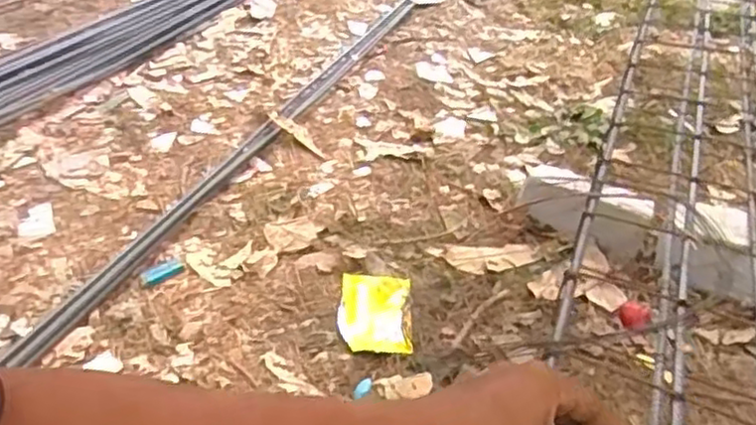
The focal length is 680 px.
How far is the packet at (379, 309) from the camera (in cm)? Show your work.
Opposite edges: (374, 275), (374, 354)
True span ≈ 11.0 cm
Span in the image = 354 − 275 = 79 px
Distance = focal length × true span ÷ span in the image = 680 × 11.0 ÷ 79 = 94.7 cm
